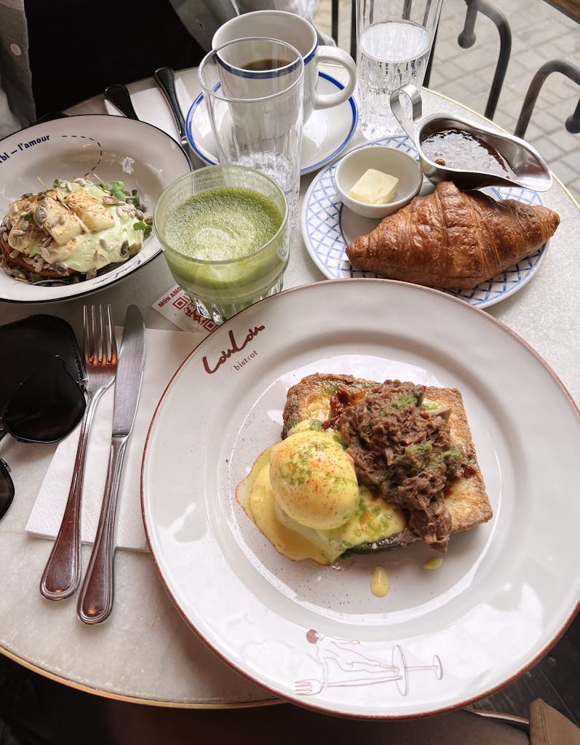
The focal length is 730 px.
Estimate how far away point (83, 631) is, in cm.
42.3
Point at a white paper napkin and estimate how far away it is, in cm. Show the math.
Location: (99, 451)
Edges: (54, 537), (180, 332)
Size in the image = sqrt((180 - 54)^2 + (537 - 332)^2) = 241 px
Real size: about 15.5 cm
Distance = focal length * real size / size in the image = 730 * 15.5 / 241 = 47.0 cm
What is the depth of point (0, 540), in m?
0.452
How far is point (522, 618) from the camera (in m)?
0.405
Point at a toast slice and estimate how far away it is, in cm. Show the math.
Location: (435, 399)
Edges: (301, 380), (490, 506)
Size in the image = sqrt((490 - 301)^2 + (506 - 380)^2) = 227 px
Real size: about 14.8 cm
Distance = focal length * real size / size in the image = 730 * 14.8 / 227 = 47.6 cm
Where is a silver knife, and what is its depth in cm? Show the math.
Location: (121, 431)
Edges: (92, 623), (137, 308)
Size in the image = sqrt((137 - 92)^2 + (623 - 308)^2) = 318 px
Real size: about 20.2 cm
Distance = focal length * real size / size in the image = 730 * 20.2 / 318 = 46.4 cm
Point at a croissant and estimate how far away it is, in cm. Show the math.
Location: (453, 239)
Edges: (346, 254), (558, 222)
Size in the image = sqrt((558 - 346)^2 + (254 - 222)^2) = 214 px
Real size: about 15.3 cm
Distance = focal length * real size / size in the image = 730 * 15.3 / 214 = 52.2 cm
